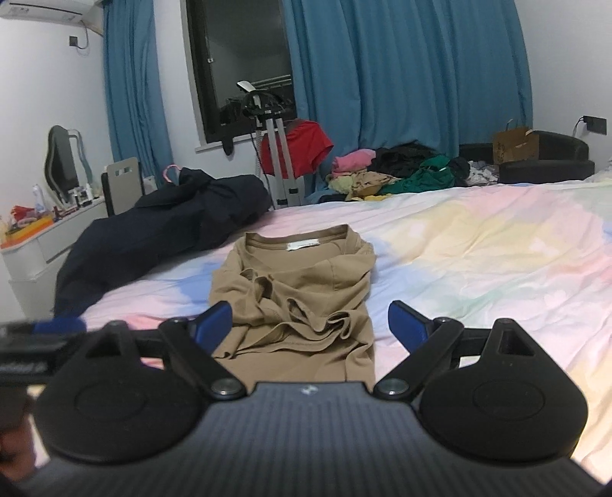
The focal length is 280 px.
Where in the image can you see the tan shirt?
(295, 294)

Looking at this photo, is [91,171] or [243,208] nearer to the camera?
[243,208]

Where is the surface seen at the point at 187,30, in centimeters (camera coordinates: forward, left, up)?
(163.6, 97.8, 167.6)

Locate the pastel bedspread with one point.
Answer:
(478, 249)

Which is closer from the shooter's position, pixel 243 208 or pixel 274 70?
pixel 243 208

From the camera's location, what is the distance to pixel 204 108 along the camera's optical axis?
197.2 cm

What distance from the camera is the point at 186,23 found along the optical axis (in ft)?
5.25

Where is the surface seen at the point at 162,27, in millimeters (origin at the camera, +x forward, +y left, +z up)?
(1588, 1216, 1757)

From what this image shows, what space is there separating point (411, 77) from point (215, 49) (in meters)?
1.48

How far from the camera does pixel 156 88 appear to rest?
5.852 ft

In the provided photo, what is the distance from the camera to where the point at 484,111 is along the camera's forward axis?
58.98 inches

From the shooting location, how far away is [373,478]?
36 millimetres

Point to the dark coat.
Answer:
(165,233)

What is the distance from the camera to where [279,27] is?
163.5 cm

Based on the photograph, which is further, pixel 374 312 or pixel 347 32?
pixel 347 32

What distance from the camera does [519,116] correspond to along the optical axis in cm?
145.6

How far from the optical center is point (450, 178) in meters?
1.17

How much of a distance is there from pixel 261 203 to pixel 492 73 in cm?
183.6

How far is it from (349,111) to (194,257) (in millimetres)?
1407

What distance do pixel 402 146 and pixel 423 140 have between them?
0.24 metres
